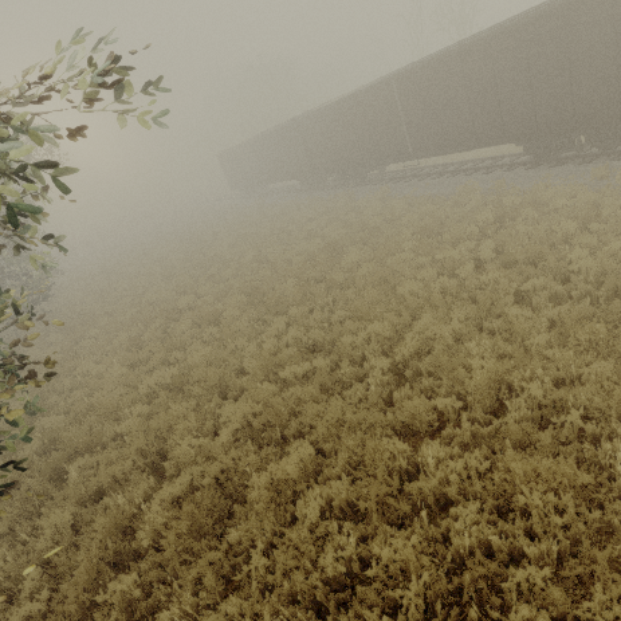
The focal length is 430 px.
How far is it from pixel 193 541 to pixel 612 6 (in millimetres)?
15306

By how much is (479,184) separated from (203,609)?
649 inches

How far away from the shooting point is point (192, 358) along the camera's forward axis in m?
10.8

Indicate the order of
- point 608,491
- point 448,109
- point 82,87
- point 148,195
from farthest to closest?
point 148,195
point 448,109
point 608,491
point 82,87

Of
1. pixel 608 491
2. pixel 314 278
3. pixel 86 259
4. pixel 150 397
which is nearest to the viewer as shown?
pixel 608 491

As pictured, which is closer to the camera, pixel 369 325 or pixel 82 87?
pixel 82 87

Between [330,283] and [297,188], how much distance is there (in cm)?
2287

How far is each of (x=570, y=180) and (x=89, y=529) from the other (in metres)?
15.2

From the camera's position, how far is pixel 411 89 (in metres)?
17.8

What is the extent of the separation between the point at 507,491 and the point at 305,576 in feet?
7.87

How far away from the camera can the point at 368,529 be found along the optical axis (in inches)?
196

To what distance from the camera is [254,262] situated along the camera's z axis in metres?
18.8

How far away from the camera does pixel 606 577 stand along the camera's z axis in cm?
342

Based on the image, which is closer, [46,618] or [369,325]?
[46,618]

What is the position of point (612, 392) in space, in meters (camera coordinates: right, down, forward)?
(4.01, 1.08, 5.36)

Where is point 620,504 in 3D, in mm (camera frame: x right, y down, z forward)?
(3171, 1984, 4129)

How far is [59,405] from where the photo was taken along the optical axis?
12.1 meters

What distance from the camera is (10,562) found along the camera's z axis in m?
7.09

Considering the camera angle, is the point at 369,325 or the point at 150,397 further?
the point at 150,397

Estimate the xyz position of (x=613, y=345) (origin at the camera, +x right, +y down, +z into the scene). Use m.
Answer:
(4.39, 0.50, 5.83)

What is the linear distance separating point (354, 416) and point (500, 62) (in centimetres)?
1369

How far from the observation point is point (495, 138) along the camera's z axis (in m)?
15.4
